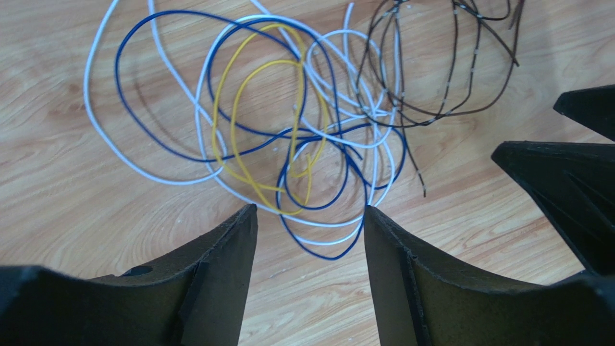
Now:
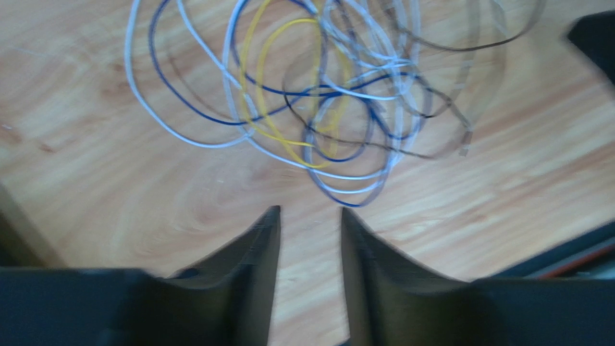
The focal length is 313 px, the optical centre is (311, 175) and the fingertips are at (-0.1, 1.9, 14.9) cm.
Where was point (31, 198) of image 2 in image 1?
out of view
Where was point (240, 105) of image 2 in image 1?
[212, 141]
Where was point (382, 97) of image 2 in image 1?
[362, 145]
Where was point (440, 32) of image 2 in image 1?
[418, 88]
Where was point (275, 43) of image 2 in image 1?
[253, 81]
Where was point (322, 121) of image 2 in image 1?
[296, 166]
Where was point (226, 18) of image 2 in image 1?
[204, 50]
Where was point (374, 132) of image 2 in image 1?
[349, 180]
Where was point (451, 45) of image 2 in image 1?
[429, 101]
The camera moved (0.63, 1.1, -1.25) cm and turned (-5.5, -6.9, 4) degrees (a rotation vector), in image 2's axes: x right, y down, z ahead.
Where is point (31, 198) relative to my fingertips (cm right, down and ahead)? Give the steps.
Same point in image 1: out of view, so can't triangulate
Depth by eye ≈ 22.4 cm
Right of the camera ≈ -20.3 cm
Down from the camera ≈ 1.7 cm
Offset = (right, down, depth) − fingertips = (-20.3, 1.7, 22.4) − (-0.1, 1.9, 14.9) = (-20.2, -0.2, 7.5) cm
Between the fingers? no
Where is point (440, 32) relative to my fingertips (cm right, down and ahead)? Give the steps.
Same point in image 1: (418, 88)
Lens distortion: small, but the parallax is too slight for a reliable depth
Depth by eye ≈ 21.1 cm
Right of the camera ≈ 8.8 cm
Down from the camera ≈ -9.8 cm
Offset = (right, down, depth) − fingertips = (8.8, -9.8, 21.1) − (-0.1, 1.9, 14.9) = (8.9, -11.7, 6.2) cm
Between the fingers? no
